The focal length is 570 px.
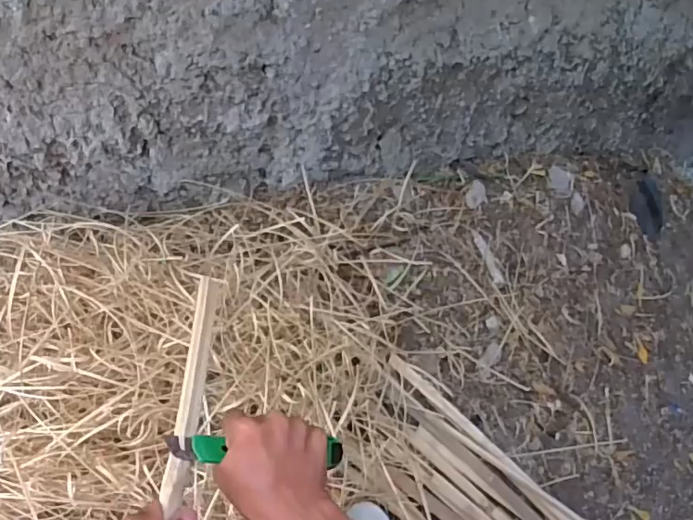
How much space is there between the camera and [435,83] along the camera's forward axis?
1065 mm

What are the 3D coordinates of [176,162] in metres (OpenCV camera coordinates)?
(-0.284, -0.171, 0.948)

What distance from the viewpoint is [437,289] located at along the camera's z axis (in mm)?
1124

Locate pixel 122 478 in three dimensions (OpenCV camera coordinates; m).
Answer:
(-0.291, 0.295, 0.686)

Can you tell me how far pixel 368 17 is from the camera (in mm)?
878

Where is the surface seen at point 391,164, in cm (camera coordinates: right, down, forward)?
(10.2, -19.5, 118.7)

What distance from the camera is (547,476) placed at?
3.369ft

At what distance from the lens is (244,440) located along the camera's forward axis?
1.325 ft

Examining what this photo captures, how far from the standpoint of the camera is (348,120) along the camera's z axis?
1.04 meters

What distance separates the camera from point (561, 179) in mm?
1360

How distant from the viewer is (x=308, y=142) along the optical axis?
3.427ft

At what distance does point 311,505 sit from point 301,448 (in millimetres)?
45

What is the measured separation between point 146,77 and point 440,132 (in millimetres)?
621

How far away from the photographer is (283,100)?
0.94m
